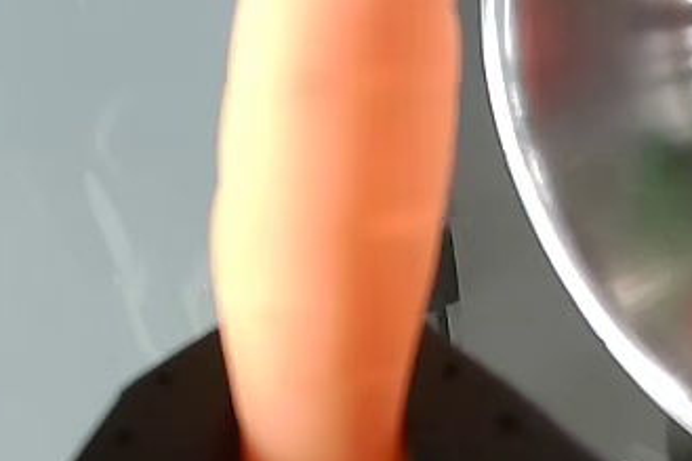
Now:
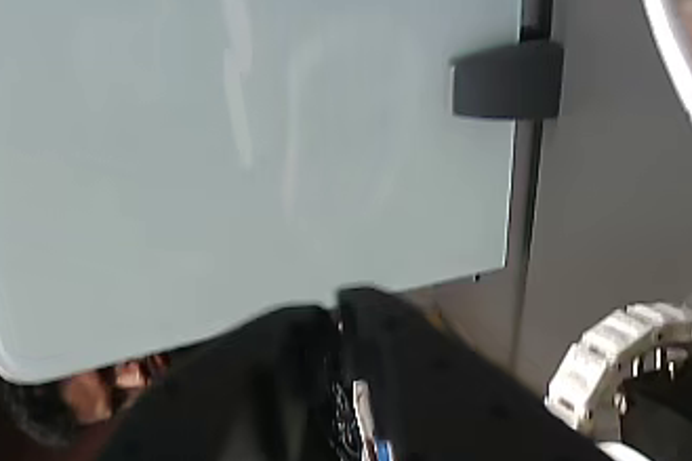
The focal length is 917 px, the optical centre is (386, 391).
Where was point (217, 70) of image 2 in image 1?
[121, 347]
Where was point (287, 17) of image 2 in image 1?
[175, 278]
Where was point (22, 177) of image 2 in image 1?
out of view
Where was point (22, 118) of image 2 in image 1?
out of view
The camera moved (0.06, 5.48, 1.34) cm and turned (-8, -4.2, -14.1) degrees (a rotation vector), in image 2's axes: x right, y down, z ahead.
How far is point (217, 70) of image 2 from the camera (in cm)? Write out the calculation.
In image 1: (121, 347)
Lens distortion: too large to triangulate
Depth: about 46.8 cm
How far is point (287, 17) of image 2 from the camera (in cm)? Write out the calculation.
In image 1: (175, 278)
Lens distortion: too large to triangulate
Depth: about 46.2 cm
